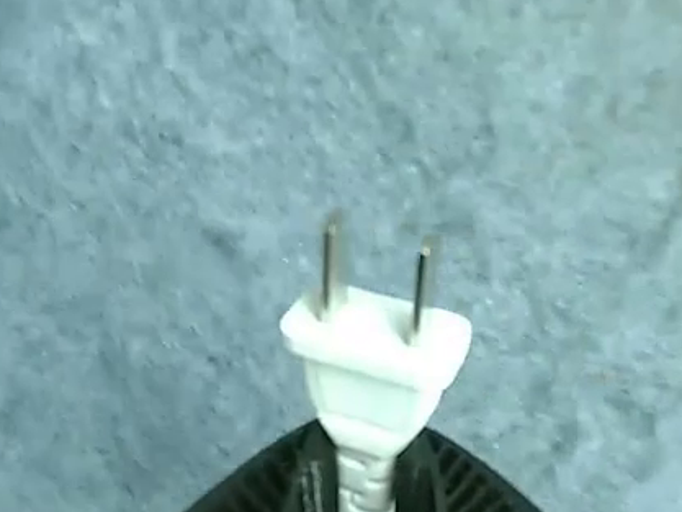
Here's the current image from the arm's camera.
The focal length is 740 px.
Estimate the distance from the camera to the point at (414,507).
[A] 6.0 centimetres [B] 11.6 centimetres
B
Measure the straight-line distance from the point at (383,293) to the point at (547,56).
[A] 3.6 centimetres [B] 6.6 centimetres
B
what's the real distance the point at (71,475) to the point at (125,409)
[A] 2.5 centimetres [B] 3.7 centimetres
A
Where along the depth axis is the point at (71,475), counting from the camera?
[A] 40.8 centimetres [B] 19.8 centimetres
B
